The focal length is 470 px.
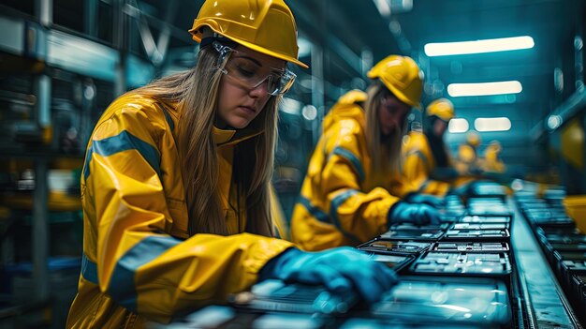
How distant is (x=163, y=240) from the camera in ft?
2.80

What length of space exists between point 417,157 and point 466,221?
101 inches

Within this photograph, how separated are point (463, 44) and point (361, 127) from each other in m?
3.59

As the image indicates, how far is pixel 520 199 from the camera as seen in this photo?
146 inches

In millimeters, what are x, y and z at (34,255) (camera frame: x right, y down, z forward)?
(-1460, 512, 2635)

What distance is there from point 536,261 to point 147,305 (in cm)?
137

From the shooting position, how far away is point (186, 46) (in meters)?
4.61

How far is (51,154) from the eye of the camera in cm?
251

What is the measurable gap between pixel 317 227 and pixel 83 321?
4.78 ft

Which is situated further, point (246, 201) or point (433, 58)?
point (433, 58)

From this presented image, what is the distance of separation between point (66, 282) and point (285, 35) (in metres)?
2.66

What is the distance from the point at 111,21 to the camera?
2.55 metres

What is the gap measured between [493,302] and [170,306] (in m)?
0.54

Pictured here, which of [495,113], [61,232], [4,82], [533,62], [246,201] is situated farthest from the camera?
[495,113]

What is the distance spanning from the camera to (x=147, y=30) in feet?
11.0

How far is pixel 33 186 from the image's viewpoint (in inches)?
109

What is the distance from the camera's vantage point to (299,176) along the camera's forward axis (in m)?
5.48

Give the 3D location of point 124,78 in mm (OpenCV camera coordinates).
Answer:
(-975, -497, 2695)

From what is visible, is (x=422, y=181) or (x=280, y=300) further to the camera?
(x=422, y=181)

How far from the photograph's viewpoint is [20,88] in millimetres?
3016

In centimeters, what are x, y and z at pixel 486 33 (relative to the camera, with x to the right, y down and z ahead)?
(217, -147, 524)

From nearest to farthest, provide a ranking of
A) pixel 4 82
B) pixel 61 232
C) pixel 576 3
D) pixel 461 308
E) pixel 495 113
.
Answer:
pixel 461 308 < pixel 4 82 < pixel 61 232 < pixel 576 3 < pixel 495 113

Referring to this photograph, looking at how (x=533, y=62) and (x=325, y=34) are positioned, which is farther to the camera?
(x=533, y=62)
